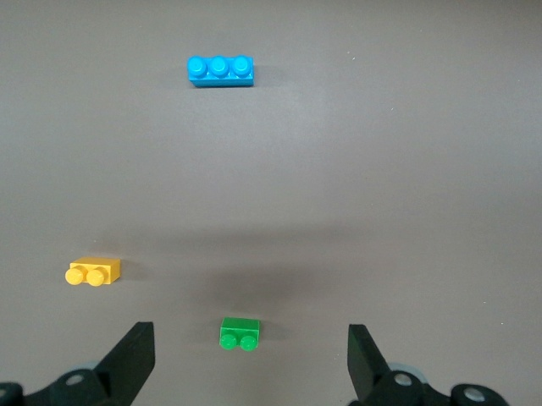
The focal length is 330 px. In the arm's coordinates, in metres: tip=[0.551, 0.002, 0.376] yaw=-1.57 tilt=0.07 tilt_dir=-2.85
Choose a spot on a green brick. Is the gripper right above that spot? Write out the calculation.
Green brick: at (239, 332)
Going straight down, the gripper lands at: (262, 208)
Gap right in the image ~ -0.041 m
Gap up in the image ~ -0.196 m
Image right, in the arm's axes = (cos(yaw), sin(yaw)) = (cos(-1.57), sin(-1.57)) = (0.001, -1.000)
Image up, in the arm's axes = (-sin(yaw), cos(yaw)) = (1.000, 0.001)
Move = gap right * image right + gap up * image up = -0.041 * (0.001, -1.000) + (-0.196) * (1.000, 0.001) = (-0.196, 0.041) m
New position = tip + move = (0.551, 0.002) + (-0.196, 0.041) = (0.355, 0.043) m
Length of the move = sqrt((-0.196)**2 + 0.041**2) = 0.200 m
Lined up (within 0.02 m)? 0.200 >= 0.02, so no
